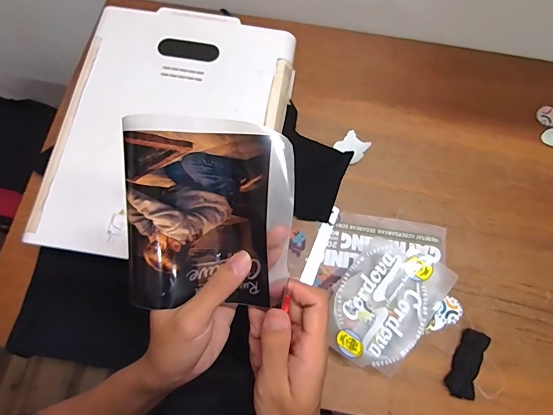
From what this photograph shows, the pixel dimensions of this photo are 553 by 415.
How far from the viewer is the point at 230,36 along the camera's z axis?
0.75 metres

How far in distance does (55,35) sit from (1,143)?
34.70 inches

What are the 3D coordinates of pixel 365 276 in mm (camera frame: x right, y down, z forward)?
(180, 139, 741)

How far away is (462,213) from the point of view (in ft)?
2.69

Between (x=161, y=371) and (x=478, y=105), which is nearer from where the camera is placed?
(x=161, y=371)

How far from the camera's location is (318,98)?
0.90 metres

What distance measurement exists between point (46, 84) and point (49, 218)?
144.0cm

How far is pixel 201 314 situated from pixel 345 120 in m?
0.73

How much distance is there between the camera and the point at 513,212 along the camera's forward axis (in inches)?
32.89

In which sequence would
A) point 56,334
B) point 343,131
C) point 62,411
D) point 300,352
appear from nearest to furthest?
point 300,352 < point 62,411 < point 56,334 < point 343,131

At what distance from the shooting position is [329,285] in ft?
2.54

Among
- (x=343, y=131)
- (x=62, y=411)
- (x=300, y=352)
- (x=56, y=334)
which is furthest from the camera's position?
(x=343, y=131)

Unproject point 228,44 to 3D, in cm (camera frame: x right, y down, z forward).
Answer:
(-9.7, -32.9, 74.3)

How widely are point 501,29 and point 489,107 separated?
0.21 metres

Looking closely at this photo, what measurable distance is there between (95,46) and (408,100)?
28.29 inches

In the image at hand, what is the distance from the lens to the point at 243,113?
70.1 cm

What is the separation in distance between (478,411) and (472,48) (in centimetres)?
86.9

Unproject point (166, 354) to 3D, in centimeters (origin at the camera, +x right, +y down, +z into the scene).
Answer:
(-8.0, 10.6, 26.6)

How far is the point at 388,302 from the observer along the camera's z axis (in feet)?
2.43

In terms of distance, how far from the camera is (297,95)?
898 mm

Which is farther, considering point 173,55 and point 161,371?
point 173,55

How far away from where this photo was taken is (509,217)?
831 mm

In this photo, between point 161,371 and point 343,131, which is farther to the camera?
point 343,131
